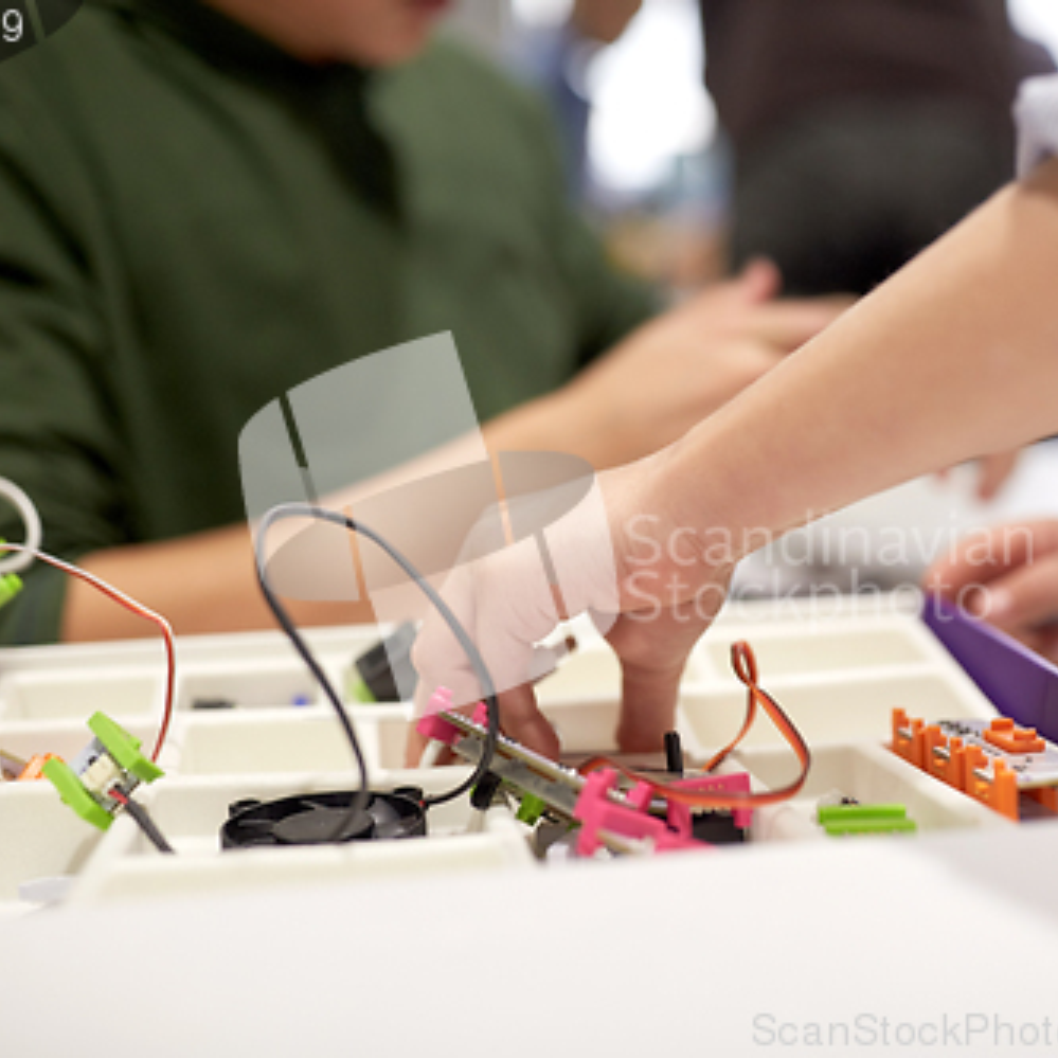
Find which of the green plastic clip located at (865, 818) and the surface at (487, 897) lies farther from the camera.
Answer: the green plastic clip located at (865, 818)
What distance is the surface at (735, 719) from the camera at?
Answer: 415 mm
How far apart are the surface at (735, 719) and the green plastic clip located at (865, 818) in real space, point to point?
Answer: 77 mm
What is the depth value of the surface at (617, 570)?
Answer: 364 mm
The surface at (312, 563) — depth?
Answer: 376 mm
